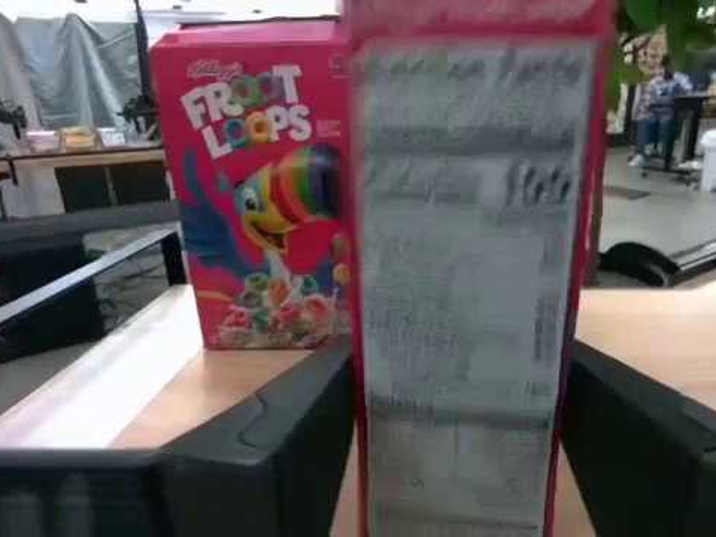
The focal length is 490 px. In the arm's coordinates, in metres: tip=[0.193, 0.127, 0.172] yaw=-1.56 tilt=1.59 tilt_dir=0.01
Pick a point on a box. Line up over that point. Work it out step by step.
Box: pixel (458, 446)
Spot straight below the gripper: (456, 512)
Offset right in the image ≈ -0.001 m
Offset up in the image ≈ -0.023 m, after correcting for the viewing angle (in raw pixels, the point is above the landing spot)
Image right, in the arm's axes = (cos(yaw), sin(yaw)) = (cos(-1.56), sin(-1.56)) = (0.011, -1.000)
Image up, in the arm's axes = (-sin(yaw), cos(yaw)) = (1.000, 0.011)
Move = offset right · image right + offset up · image up = -0.001 · (0.011, -1.000) + (-0.023) · (1.000, 0.011) = (-0.023, 0.001) m
Goal = tip + move = (0.193, 0.127) + (-0.023, 0.001) = (0.170, 0.128) m
Distance to move = √((-0.023)² + 0.001²) = 0.023 m
Lined up already (within 0.02 m)? 0.023 ≥ 0.02, so no
